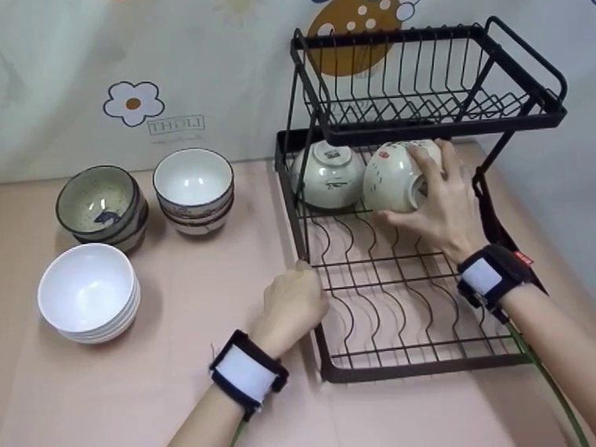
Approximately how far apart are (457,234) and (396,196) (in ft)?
0.28

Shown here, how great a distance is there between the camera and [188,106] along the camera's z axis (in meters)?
0.61

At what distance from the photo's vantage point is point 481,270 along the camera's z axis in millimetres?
496

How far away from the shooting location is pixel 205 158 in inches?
23.32

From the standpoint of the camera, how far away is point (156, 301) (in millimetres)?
562

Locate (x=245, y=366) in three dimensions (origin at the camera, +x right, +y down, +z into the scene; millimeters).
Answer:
(-53, 141, 408)

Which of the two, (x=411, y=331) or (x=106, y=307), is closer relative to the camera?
(x=106, y=307)

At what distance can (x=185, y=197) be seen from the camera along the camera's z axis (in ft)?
1.91

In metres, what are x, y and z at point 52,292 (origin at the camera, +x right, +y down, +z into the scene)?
(-0.291, 0.082, 0.449)

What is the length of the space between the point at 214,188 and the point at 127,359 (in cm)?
26.0

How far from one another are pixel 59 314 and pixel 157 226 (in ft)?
0.72

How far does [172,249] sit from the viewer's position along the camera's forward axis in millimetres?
618

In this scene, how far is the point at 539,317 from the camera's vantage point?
46.4 cm

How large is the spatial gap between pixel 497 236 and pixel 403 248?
4.78 inches

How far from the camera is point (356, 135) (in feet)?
1.45

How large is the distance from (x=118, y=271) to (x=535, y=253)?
0.60m

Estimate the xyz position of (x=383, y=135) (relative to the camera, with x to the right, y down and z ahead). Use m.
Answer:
(0.088, -0.093, 0.446)

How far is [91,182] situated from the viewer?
57.1cm

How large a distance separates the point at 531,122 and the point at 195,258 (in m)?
0.46

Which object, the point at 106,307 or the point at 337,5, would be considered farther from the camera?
the point at 337,5
